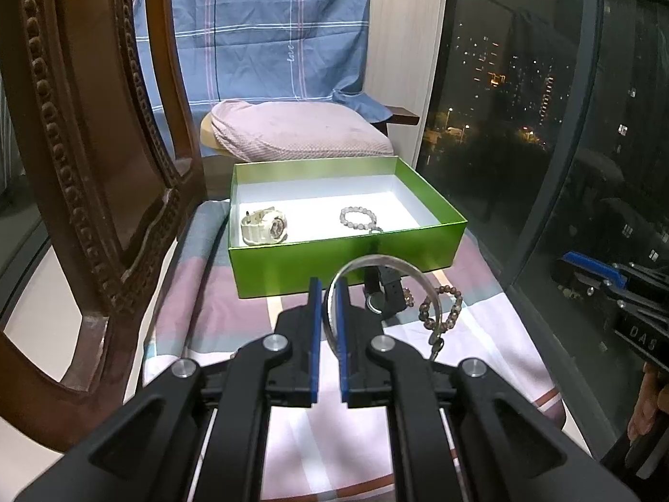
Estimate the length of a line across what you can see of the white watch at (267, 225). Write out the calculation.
True span ≈ 6.1 cm
Edge pixels: (241, 229), (286, 223)
Apparent span = √((286 - 241)² + (229 - 223)²) = 45 px
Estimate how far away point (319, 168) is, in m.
0.469
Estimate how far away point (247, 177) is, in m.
0.445
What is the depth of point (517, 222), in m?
0.836
